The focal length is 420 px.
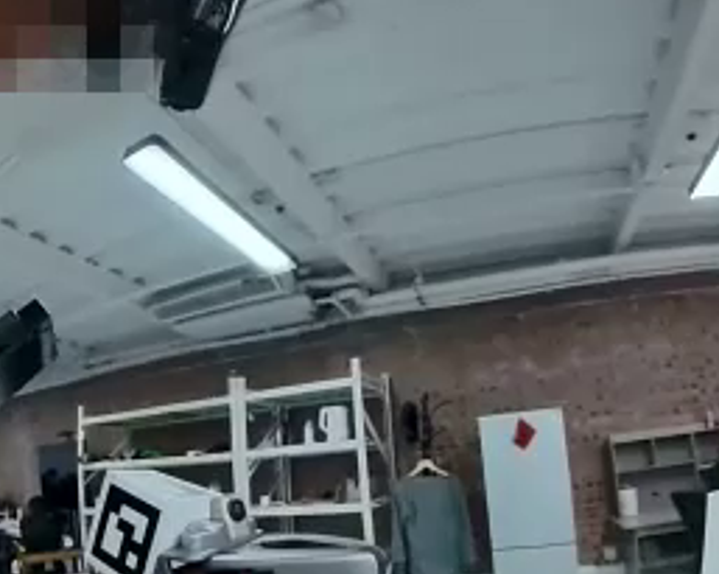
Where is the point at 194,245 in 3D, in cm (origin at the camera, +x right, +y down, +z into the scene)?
(-120.2, -32.8, 313.9)

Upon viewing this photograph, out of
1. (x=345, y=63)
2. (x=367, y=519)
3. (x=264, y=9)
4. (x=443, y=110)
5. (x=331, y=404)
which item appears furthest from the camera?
(x=331, y=404)

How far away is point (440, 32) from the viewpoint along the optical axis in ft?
5.420

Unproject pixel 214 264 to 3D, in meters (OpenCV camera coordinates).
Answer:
(-1.154, -0.198, 3.426)

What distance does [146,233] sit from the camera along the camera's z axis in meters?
2.959

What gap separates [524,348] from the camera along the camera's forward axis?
3.118 metres

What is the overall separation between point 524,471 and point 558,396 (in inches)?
34.88

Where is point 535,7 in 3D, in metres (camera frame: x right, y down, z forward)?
(0.630, -1.133, 1.494)

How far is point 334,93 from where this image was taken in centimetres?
196.8

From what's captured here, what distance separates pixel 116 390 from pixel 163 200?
3.065 m

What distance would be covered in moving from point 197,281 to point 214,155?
4.314 feet

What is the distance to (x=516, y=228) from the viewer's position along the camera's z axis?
10.029 feet

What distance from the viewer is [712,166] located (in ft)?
5.511

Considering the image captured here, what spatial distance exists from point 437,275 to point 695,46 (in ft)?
8.636

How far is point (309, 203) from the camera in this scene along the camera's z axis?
2539 mm

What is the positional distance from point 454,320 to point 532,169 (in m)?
1.433

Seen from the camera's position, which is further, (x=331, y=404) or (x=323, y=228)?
(x=331, y=404)

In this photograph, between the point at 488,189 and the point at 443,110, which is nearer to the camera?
the point at 443,110

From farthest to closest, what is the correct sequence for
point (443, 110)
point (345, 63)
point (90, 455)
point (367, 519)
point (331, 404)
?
point (90, 455), point (331, 404), point (367, 519), point (443, 110), point (345, 63)

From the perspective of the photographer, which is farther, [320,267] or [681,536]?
[320,267]

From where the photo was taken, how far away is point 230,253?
3288mm

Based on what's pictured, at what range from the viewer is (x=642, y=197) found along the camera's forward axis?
2.266 metres

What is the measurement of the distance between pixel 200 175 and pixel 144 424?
302.9cm
